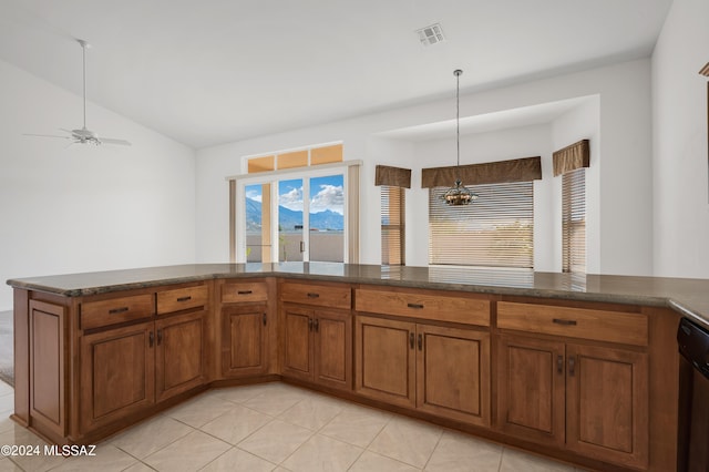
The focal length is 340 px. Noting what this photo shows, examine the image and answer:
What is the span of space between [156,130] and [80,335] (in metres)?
5.82

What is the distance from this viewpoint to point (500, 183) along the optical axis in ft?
16.7

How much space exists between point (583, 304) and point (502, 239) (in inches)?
147

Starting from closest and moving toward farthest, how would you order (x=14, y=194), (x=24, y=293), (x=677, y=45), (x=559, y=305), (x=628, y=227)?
1. (x=559, y=305)
2. (x=24, y=293)
3. (x=677, y=45)
4. (x=628, y=227)
5. (x=14, y=194)

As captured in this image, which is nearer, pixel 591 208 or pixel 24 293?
pixel 24 293

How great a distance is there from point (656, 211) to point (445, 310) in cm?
296

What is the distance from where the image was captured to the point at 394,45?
3.65 metres

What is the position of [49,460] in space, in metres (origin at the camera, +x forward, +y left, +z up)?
(1.79, 1.59, -1.17)

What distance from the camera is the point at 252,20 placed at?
3502mm

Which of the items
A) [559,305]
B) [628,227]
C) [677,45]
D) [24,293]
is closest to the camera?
[559,305]

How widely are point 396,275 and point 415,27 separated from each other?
8.35 ft

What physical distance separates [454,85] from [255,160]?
154 inches

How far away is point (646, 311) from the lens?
152 centimetres

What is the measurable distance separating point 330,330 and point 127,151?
588 cm

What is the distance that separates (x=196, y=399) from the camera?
2451 mm

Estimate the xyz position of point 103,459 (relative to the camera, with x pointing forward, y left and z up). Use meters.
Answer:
(1.79, 1.31, -1.17)

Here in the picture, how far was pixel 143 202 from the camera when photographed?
642cm

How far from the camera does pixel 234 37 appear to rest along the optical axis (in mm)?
3758

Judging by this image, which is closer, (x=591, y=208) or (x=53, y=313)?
(x=53, y=313)

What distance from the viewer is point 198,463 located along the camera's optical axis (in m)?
1.76

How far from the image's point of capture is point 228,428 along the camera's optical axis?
2.09m

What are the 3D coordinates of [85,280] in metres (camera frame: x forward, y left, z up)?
(2.02, 1.58, -0.26)

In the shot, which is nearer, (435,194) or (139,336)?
(139,336)
